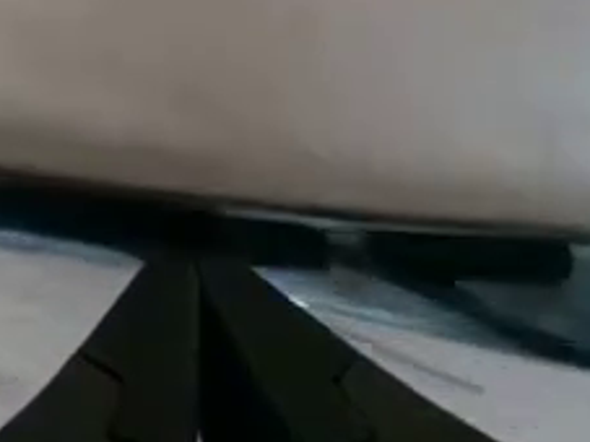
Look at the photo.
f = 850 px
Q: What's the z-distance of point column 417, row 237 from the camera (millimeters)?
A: 119
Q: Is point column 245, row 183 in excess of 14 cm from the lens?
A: no
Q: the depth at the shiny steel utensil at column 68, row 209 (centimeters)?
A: 10.9
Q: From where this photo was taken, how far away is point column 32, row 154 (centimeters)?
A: 10.7
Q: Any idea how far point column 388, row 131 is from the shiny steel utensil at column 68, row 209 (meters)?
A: 0.043
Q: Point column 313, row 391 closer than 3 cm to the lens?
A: no
